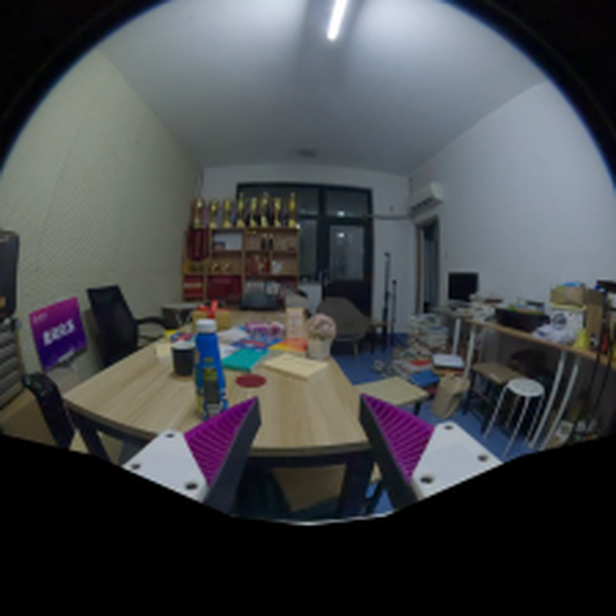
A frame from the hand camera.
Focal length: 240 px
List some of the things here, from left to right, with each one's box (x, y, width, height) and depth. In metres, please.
- black office chair: [88, 286, 77, 82]; 1.448 m
- black cup: [170, 341, 25, 36]; 0.611 m
- gold trophy: [192, 198, 14, 30]; 3.358 m
- blue bottle: [195, 319, 33, 99]; 0.439 m
- dark red round coaster: [236, 374, 31, 14]; 0.669 m
- black office chair: [239, 294, 41, 17]; 2.784 m
- beige notebook: [261, 355, 66, 25]; 0.775 m
- potted flower: [305, 314, 31, 46]; 0.876 m
- white air conditioner: [410, 182, 33, 32]; 2.996 m
- black computer monitor: [448, 272, 30, 30]; 2.535 m

